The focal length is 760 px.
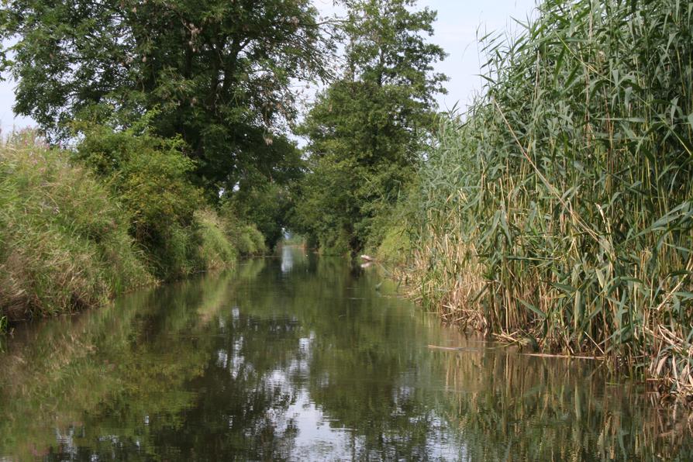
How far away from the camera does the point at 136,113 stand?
78.4 feet

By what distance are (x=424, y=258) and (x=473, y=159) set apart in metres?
4.11

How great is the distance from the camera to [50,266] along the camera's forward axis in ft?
34.0

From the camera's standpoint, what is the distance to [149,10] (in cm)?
2350

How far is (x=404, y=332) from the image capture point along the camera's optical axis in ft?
33.1

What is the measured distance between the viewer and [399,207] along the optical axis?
64.0 feet

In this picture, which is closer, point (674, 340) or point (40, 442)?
point (40, 442)

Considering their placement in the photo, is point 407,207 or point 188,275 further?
point 188,275

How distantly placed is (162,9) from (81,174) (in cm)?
1079

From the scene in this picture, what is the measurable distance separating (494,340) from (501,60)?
3.47 metres

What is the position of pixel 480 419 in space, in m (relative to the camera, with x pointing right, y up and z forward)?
(0.97, -1.37, 5.47)

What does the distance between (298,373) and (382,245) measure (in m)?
25.4

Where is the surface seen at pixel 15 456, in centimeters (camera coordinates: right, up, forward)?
(-191, -130, 436)

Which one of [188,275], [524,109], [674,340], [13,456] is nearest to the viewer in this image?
[13,456]

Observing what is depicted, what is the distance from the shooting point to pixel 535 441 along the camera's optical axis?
4875 mm

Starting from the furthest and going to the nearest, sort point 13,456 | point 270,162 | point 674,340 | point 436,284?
1. point 270,162
2. point 436,284
3. point 674,340
4. point 13,456

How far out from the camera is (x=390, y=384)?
670cm

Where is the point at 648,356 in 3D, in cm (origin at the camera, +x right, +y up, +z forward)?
(262, -109, 657)

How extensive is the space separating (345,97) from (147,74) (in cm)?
1993

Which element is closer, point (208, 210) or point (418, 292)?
point (418, 292)

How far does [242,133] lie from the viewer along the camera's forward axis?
27344 mm

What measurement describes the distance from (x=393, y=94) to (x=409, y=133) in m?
2.58

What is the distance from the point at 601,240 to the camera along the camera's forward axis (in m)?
6.87
